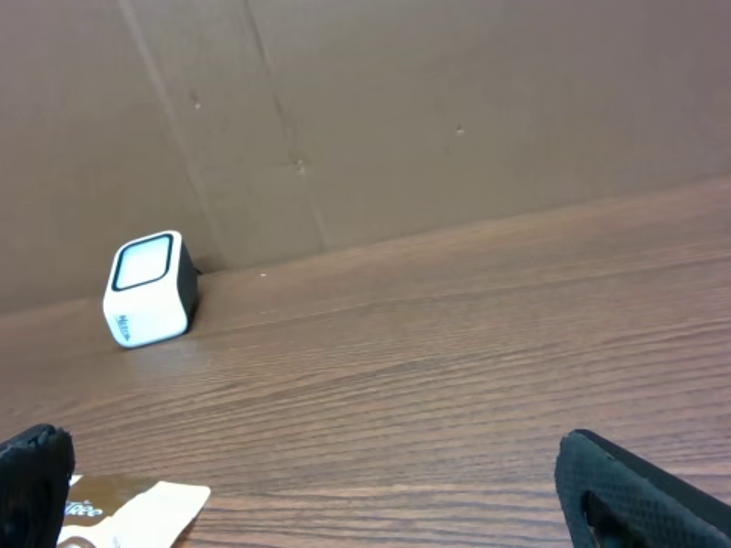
Find the depth of the scanner at x=151, y=289. I need it in inches.
Maybe 20.9 inches.

camera to the brown cardboard wall at x=373, y=105 distance pls
I need it in inches.
The brown cardboard wall at x=373, y=105 sits about 22.4 inches away.

the camera and the point at x=40, y=291 more than 20 inches apart? (yes/no)
Yes.

How far from the camera would you say the point at x=471, y=297 is? I need it in inches.
18.8 inches from the camera.

Where along the depth axis is the point at x=625, y=157, counting from the camera? I need it in inches.
That's 22.6 inches.

